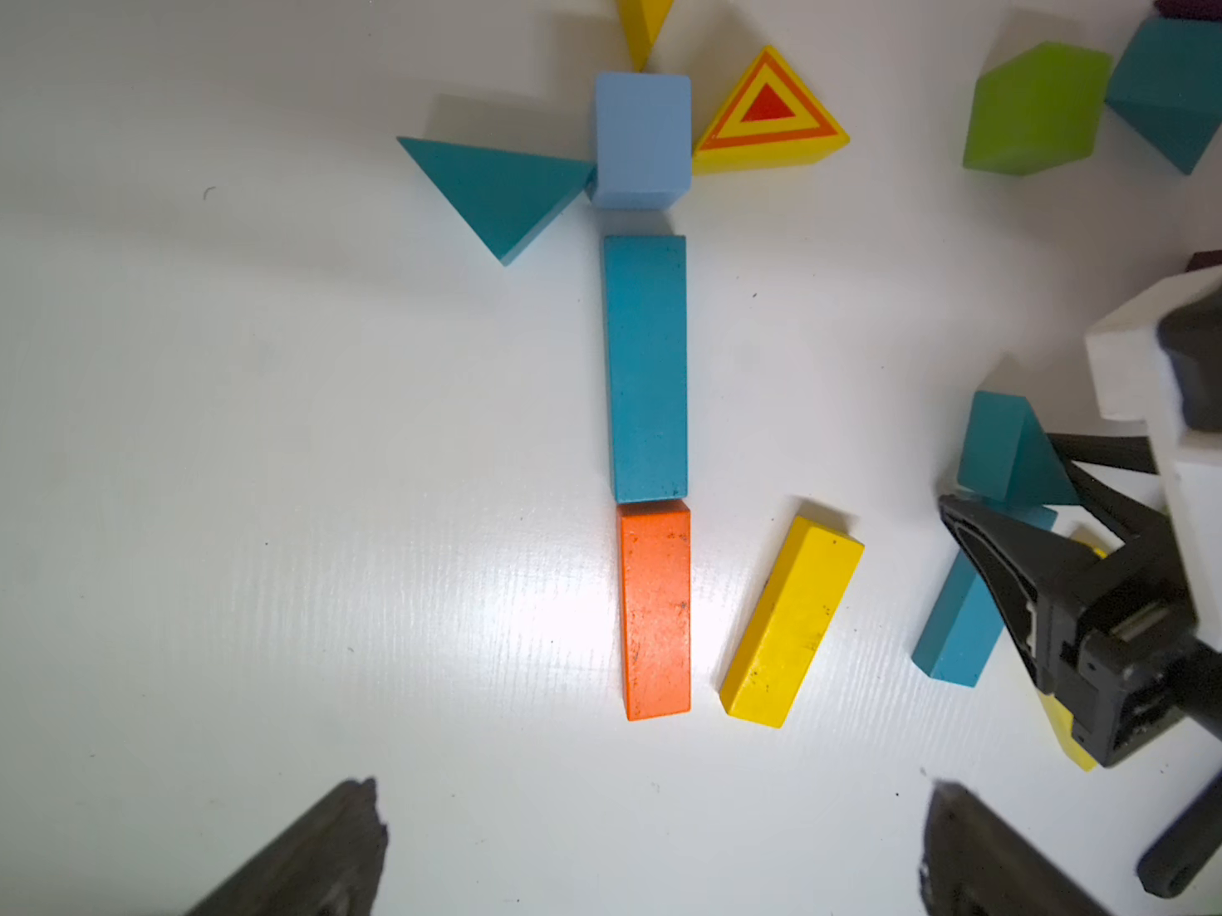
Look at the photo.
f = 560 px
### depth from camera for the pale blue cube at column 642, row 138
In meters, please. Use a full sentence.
From the lens, the pale blue cube at column 642, row 138 is about 0.170 meters away.

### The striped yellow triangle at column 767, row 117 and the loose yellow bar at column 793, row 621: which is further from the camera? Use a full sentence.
Of the striped yellow triangle at column 767, row 117 and the loose yellow bar at column 793, row 621, the one sitting further away is the loose yellow bar.

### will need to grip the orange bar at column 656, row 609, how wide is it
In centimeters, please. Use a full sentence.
The width of the orange bar at column 656, row 609 is 3.0 centimeters.

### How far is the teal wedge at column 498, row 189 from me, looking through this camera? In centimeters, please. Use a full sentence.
The z-distance from the camera to the teal wedge at column 498, row 189 is 16.7 centimeters.

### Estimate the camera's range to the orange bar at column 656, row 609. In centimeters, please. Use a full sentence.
The distance from the camera to the orange bar at column 656, row 609 is 23.1 centimeters.

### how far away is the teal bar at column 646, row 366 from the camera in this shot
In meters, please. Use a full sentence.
Along the camera's viewing axis, the teal bar at column 646, row 366 is 0.204 meters out.

